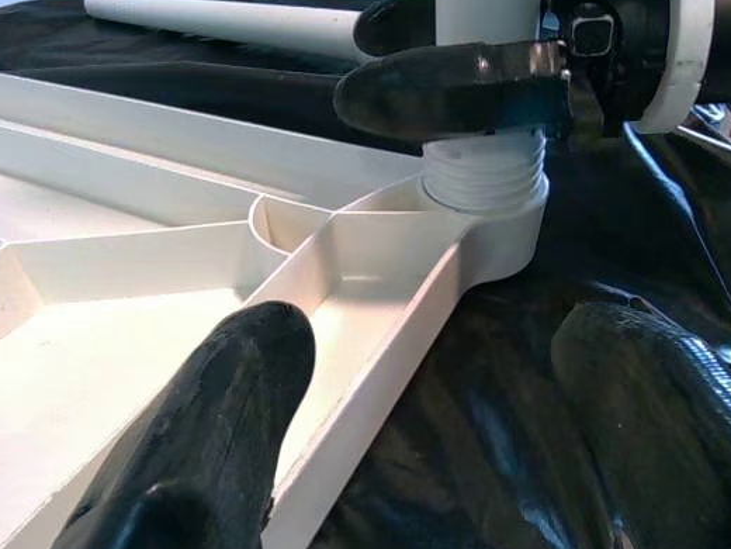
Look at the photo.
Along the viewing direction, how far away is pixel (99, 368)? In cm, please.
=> It's roughly 21.6 centimeters from the lens.
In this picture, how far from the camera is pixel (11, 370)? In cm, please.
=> Depth: 21.8 centimeters.
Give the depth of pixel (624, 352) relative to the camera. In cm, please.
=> Maybe 7.9 centimeters.
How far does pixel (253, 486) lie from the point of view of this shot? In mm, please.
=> It's about 76 millimeters away.
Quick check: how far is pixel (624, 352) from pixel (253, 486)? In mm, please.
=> About 55 millimeters.
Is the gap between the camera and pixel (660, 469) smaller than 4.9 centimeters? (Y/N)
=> N
